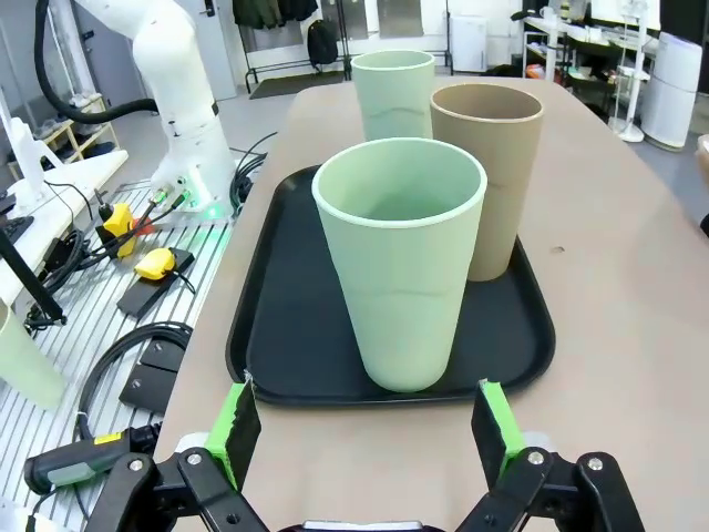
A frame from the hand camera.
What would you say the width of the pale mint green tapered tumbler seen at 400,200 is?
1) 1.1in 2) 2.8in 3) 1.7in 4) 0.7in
2) 2.8in
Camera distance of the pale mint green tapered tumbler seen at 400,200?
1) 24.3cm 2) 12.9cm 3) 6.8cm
1) 24.3cm
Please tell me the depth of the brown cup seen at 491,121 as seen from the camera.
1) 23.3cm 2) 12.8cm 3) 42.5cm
1) 23.3cm
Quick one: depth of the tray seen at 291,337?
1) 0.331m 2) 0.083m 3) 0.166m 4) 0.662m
1) 0.331m
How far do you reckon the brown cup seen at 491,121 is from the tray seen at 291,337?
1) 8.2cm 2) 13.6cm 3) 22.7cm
3) 22.7cm
